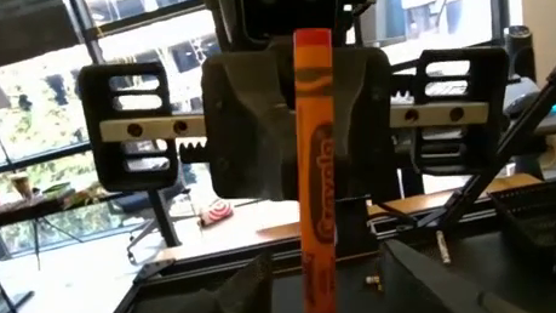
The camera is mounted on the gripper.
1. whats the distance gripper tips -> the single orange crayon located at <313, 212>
Approximately 0.02 m
